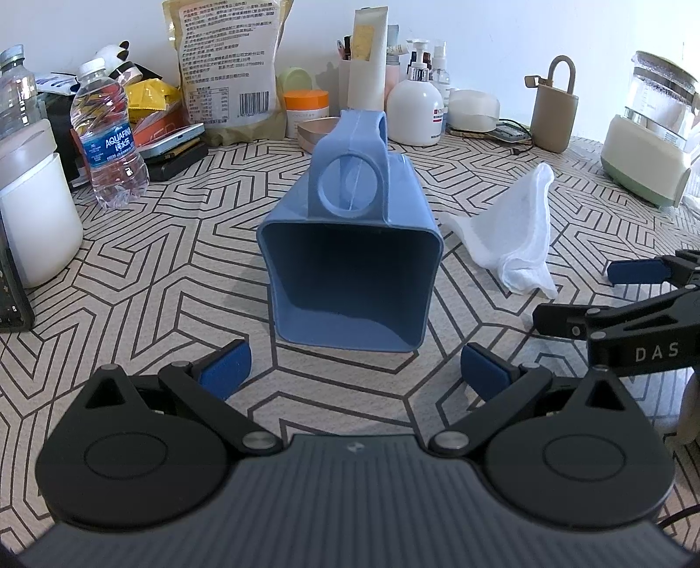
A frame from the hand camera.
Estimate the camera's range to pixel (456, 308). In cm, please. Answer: 19.9 cm
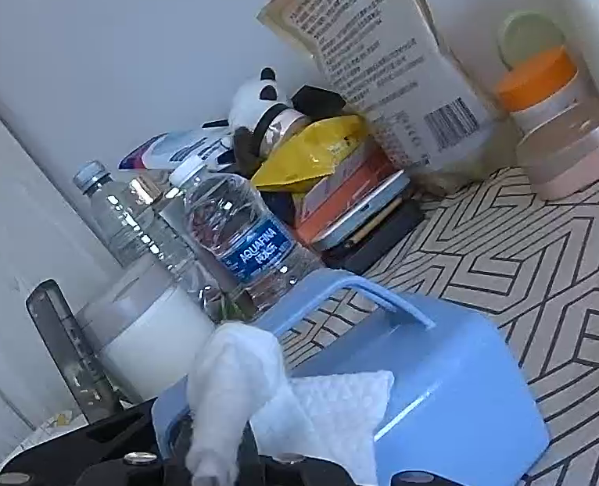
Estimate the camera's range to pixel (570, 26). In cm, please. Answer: 29.8 cm
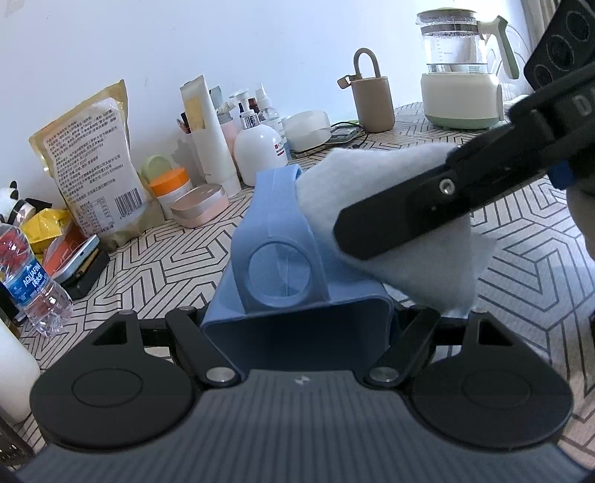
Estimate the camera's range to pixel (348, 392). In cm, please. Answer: 5.6 cm
